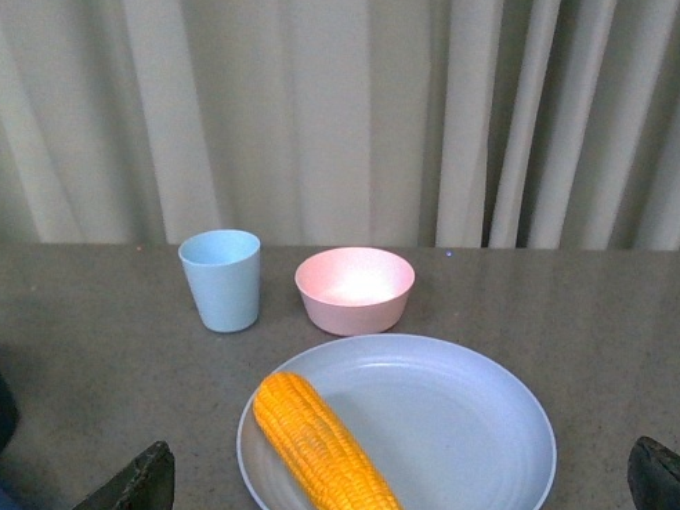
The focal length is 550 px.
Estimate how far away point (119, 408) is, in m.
0.459
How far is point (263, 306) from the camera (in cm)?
59.3
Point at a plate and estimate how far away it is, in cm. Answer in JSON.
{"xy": [456, 434], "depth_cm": 42.5}
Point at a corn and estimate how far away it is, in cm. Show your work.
Location: (308, 436)
Edge pixels: (301, 485), (357, 444)
Apparent span = √((357 - 301)² + (485 - 444)²) = 69 px
True span ≈ 4.4 cm
Depth = focal length × true span / apparent span = 550 × 4.4 / 69 = 35.1 cm
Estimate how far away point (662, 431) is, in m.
0.434
